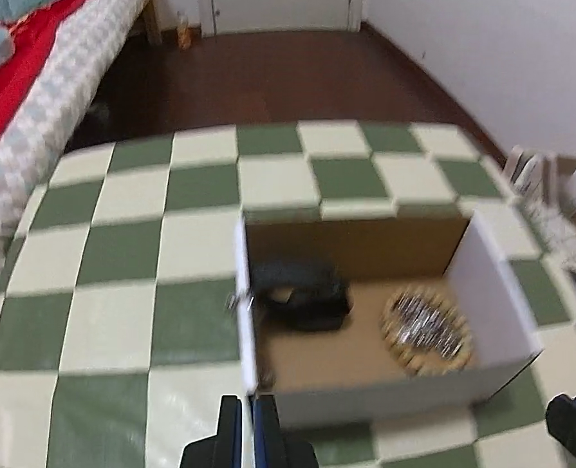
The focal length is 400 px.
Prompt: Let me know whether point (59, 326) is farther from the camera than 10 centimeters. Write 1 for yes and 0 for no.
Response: 1

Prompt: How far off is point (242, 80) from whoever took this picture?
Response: 162.0 centimeters

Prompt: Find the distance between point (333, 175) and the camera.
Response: 41.7 centimeters

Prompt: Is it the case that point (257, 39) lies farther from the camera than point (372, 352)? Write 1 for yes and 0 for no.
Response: 1

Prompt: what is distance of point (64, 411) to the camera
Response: 22.8 centimeters

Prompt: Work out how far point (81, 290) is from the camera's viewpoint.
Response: 30.4 centimeters

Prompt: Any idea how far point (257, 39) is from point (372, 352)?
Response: 214.7 centimeters

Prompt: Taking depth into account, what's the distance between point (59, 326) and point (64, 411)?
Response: 7.6 centimeters

